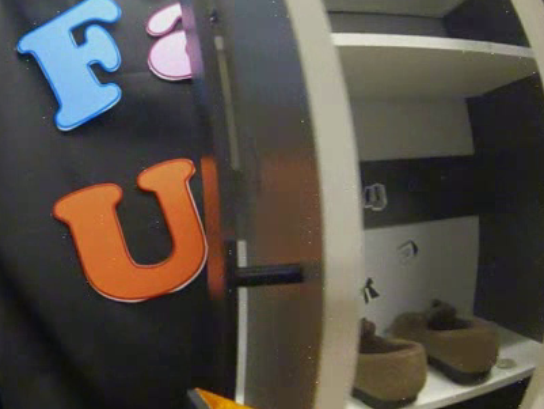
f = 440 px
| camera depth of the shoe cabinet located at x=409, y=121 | 726 millimetres. |
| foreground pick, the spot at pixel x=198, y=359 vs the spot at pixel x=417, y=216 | The spot at pixel x=417, y=216. |
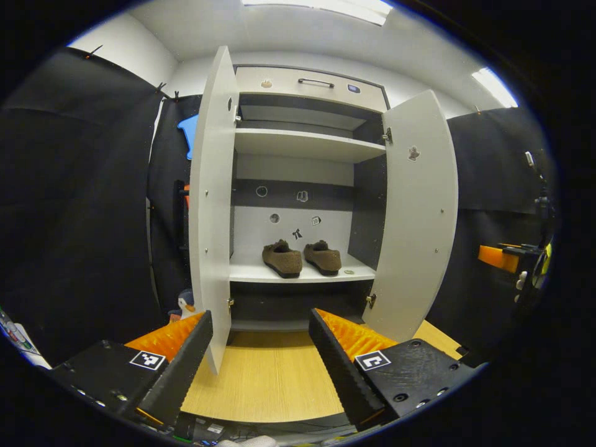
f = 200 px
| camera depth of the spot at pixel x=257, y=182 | 738 millimetres. |
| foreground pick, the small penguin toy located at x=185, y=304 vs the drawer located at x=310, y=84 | The drawer. |
